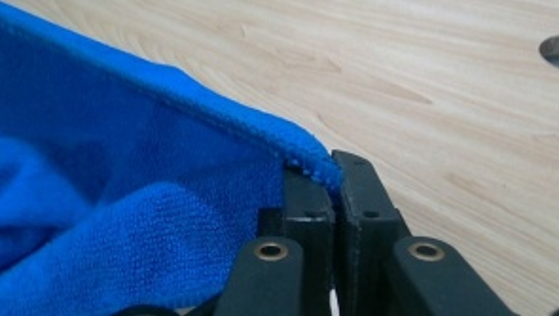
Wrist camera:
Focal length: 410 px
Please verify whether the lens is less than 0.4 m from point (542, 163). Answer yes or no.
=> yes
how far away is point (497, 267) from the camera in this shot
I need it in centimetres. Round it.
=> 19 cm
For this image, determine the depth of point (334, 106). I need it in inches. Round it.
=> 11 in
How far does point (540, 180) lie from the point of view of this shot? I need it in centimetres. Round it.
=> 22 cm
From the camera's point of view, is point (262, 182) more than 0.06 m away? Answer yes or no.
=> yes
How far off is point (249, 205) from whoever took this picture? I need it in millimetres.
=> 103 mm
